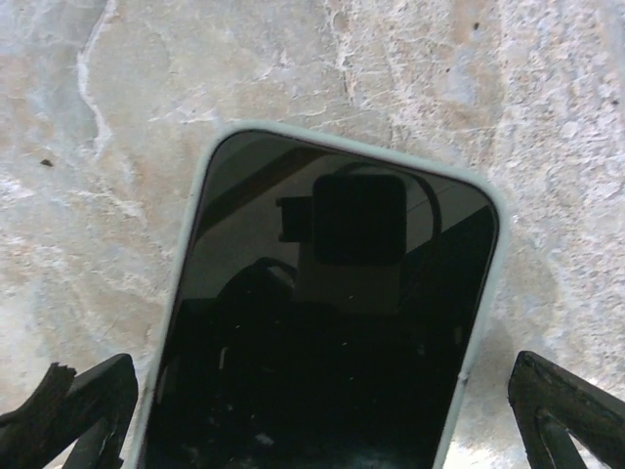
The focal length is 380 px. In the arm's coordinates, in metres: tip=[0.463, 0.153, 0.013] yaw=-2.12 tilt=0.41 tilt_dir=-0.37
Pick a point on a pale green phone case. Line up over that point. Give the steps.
Pale green phone case: at (487, 302)
Where the gripper would land: (325, 369)
Gap right in the image ~ 0.041 m
Gap up in the image ~ 0.018 m
Image right, in the arm's axes = (cos(yaw), sin(yaw)) = (cos(-2.12), sin(-2.12)) = (-0.522, -0.853)
Image up, in the arm's axes = (-sin(yaw), cos(yaw)) = (0.853, -0.522)
Move = gap right * image right + gap up * image up = 0.041 * (-0.522, -0.853) + 0.018 * (0.853, -0.522) = (-0.006, -0.044) m
Target = tip + move = (0.463, 0.153) + (-0.006, -0.044) = (0.457, 0.109) m
Distance to move = sqrt((-0.006)**2 + (-0.044)**2) = 0.044 m
Already lined up (within 0.02 m)? 0.044 >= 0.02, so no
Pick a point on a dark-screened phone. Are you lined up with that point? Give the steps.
Dark-screened phone: at (322, 332)
Where the gripper would land: (325, 369)
Gap right in the image ~ -0.001 m
Gap up in the image ~ 0.010 m
Image right, in the arm's axes = (cos(yaw), sin(yaw)) = (cos(-2.12), sin(-2.12)) = (-0.522, -0.853)
Image up, in the arm's axes = (-sin(yaw), cos(yaw)) = (0.853, -0.522)
Move = gap right * image right + gap up * image up = -0.001 * (-0.522, -0.853) + 0.010 * (0.853, -0.522) = (0.009, -0.004) m
Target = tip + move = (0.463, 0.153) + (0.009, -0.004) = (0.472, 0.149) m
Distance to move = sqrt(0.009**2 + (-0.004)**2) = 0.010 m
Lined up (within 0.02 m)? 0.010 < 0.02, so yes
